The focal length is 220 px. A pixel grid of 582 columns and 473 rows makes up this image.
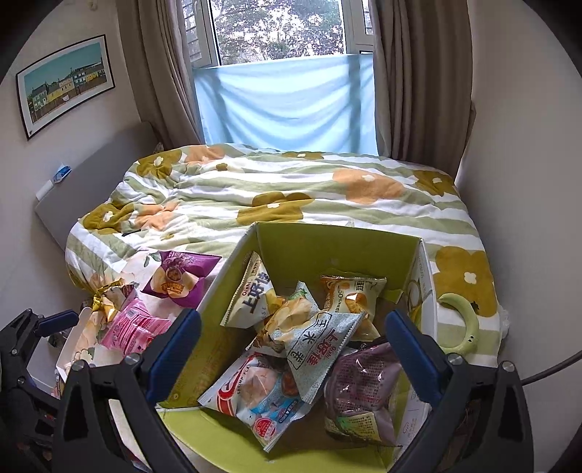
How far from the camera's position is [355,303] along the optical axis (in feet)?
0.836

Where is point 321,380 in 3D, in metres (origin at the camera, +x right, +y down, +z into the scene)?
(0.028, 0.127, 0.187)

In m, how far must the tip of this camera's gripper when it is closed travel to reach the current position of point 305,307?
0.107

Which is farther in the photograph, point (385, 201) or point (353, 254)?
point (385, 201)

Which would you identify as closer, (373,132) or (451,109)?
(451,109)

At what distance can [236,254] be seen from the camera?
277 mm

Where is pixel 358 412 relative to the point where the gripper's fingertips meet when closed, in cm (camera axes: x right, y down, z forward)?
(5.5, 10.0, 1.3)

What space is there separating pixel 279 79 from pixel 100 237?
124.9 cm

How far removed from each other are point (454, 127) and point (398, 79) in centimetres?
40.3

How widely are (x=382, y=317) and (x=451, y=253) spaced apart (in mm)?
437

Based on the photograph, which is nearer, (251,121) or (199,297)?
(199,297)

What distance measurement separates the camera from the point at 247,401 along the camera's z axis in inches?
7.30

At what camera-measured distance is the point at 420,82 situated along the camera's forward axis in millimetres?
736

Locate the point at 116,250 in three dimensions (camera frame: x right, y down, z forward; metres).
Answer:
(-0.730, 0.007, 0.725)

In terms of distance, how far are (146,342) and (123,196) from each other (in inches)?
38.21

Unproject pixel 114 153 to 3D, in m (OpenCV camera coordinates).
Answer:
(-1.086, -0.583, 0.953)

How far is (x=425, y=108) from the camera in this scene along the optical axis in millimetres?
847

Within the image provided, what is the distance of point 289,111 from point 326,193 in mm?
732

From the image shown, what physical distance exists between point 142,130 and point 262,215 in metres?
1.225

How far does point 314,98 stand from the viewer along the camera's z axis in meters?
1.069

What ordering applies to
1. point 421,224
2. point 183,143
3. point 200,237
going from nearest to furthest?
point 421,224 → point 200,237 → point 183,143

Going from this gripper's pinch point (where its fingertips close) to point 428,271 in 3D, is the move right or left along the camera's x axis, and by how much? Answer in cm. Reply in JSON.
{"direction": "right", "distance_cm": 14.7}

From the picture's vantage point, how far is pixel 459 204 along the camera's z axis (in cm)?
68.1

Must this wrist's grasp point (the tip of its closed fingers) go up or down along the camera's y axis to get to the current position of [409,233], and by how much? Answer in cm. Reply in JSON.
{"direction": "up", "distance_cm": 8.4}

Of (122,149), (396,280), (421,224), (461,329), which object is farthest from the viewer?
(122,149)

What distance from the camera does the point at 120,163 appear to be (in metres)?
1.005

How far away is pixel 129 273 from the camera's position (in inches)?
16.54
